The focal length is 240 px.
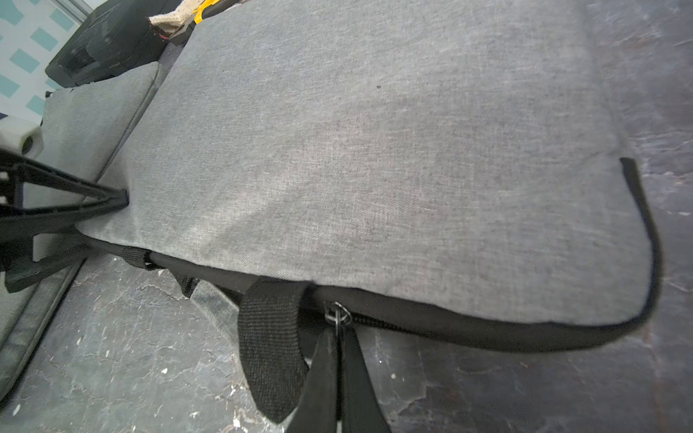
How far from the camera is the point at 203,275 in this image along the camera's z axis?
0.484ft

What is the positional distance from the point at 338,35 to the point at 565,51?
5.25 inches

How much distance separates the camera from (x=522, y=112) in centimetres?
10.6

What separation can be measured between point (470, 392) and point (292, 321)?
0.084 metres

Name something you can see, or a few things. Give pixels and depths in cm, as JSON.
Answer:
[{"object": "black woven handle strap", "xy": [269, 349], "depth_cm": 9.9}]

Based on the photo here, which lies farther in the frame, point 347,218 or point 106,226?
point 106,226

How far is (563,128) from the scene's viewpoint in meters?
0.099

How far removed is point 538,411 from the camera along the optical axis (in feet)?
0.320

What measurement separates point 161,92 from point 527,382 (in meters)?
0.380

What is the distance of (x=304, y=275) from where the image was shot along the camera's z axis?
111mm

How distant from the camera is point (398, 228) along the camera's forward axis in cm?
10.3

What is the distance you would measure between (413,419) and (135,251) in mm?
215

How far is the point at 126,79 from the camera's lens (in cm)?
35.6

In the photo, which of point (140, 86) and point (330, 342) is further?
point (140, 86)

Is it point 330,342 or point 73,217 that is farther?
point 73,217

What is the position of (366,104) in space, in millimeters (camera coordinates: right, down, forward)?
(14, -56, 136)

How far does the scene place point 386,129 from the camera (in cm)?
12.4

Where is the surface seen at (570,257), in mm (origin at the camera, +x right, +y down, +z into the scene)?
(79, 15, 84)
